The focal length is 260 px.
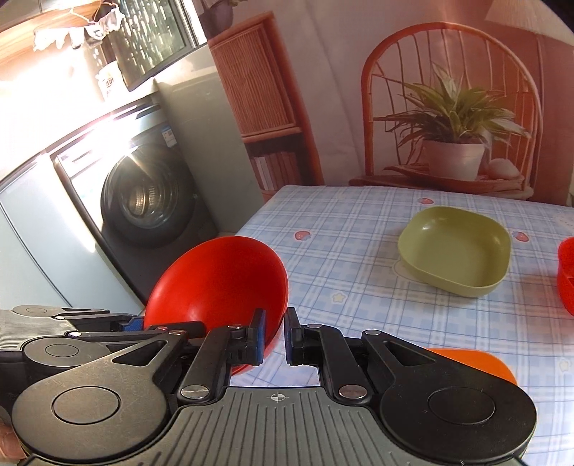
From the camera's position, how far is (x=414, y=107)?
0.429 metres

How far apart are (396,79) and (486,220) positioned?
32.4 cm

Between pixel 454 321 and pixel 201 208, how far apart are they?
1.402m

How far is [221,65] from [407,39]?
0.440m

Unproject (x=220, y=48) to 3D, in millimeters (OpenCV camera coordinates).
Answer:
(-134, -494, 511)

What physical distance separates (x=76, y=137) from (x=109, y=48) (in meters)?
1.030

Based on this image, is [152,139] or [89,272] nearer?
[89,272]

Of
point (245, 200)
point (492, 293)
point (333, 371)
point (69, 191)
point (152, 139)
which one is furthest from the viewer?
point (245, 200)

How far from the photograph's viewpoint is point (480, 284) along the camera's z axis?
247 mm

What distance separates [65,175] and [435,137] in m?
1.217

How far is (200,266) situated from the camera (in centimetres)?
20.0

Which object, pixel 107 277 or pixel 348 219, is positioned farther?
pixel 107 277

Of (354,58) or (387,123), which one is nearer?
(354,58)

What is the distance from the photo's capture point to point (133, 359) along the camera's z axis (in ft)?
0.229

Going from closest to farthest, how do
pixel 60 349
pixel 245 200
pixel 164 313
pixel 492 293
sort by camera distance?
pixel 60 349, pixel 164 313, pixel 492 293, pixel 245 200

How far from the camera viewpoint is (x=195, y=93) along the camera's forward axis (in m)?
1.037

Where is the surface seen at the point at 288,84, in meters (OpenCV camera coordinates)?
(0.030, -0.370, 0.518)

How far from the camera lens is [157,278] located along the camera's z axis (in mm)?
1246

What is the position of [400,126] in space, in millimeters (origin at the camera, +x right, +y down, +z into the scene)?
(261, -256, 472)

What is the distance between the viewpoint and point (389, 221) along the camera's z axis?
15.51 inches

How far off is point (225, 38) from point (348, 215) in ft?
1.676

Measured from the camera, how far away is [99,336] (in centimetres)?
12.7

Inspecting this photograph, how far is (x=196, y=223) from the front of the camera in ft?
4.682
